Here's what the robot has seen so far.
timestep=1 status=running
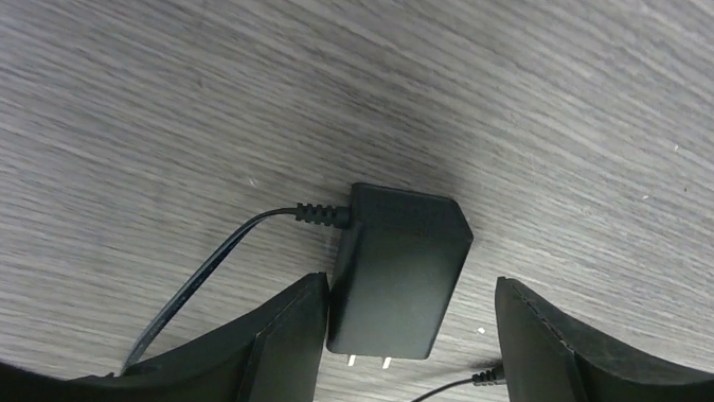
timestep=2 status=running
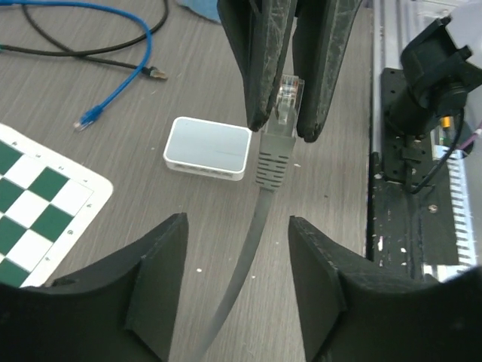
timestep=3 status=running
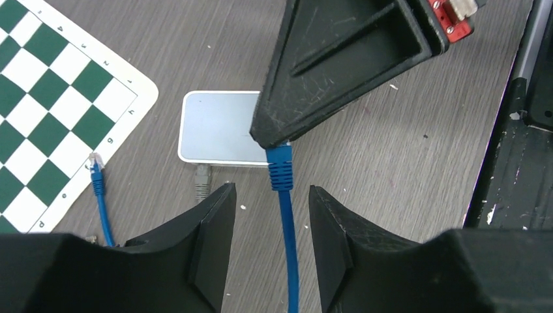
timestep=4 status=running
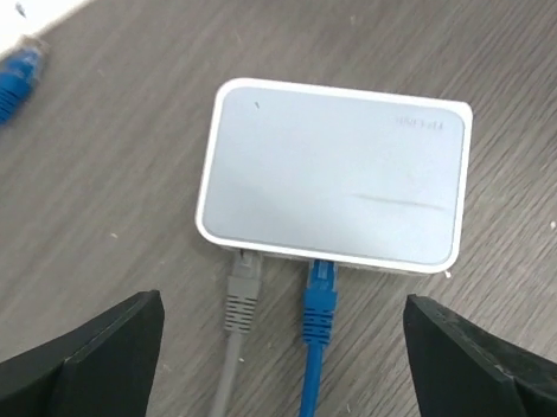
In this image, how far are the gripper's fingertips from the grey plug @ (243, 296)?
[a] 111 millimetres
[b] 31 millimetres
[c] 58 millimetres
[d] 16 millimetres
[c] 58 millimetres
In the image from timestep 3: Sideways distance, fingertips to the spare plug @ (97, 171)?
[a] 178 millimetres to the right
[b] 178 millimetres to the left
[b] 178 millimetres to the left
